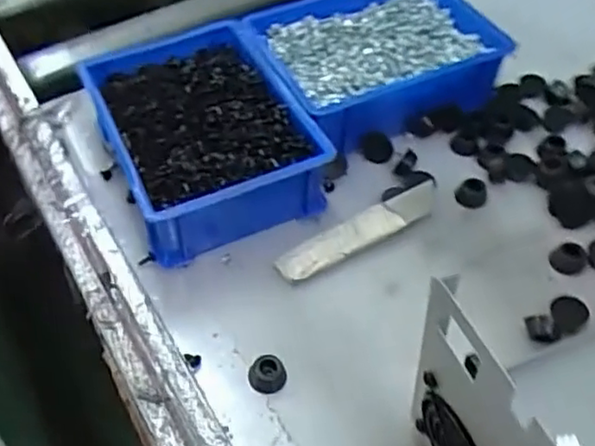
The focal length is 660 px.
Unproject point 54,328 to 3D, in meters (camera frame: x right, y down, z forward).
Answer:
(-0.531, 0.231, 1.421)

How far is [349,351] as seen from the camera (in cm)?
46.1

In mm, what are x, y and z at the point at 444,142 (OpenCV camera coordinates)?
(126, -69, 582)

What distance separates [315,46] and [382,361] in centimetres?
29.3

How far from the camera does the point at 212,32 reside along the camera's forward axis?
1.892 feet

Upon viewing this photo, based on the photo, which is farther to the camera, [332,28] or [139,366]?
[332,28]

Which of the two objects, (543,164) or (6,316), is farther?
(6,316)

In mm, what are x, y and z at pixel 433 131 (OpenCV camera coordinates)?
(118, -80, 586)

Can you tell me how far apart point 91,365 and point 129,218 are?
1.024 m

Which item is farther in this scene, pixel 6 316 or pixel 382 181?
pixel 6 316

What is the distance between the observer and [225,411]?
1.384 feet

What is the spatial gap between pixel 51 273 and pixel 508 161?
108.6cm

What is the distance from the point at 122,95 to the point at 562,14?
61.2cm

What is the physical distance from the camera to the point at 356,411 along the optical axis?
1.412 feet

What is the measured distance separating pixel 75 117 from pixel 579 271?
426 mm

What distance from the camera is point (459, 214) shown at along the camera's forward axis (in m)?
0.531

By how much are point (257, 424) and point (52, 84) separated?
40.4cm

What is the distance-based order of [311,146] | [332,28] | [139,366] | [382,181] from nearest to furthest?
[139,366]
[311,146]
[382,181]
[332,28]

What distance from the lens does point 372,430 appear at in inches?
16.63

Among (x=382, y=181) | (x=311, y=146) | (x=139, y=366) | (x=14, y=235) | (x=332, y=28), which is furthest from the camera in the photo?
(x=14, y=235)

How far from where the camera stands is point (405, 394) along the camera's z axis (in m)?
0.435

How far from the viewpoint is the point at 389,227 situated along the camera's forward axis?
509 mm

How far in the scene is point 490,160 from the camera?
549 millimetres
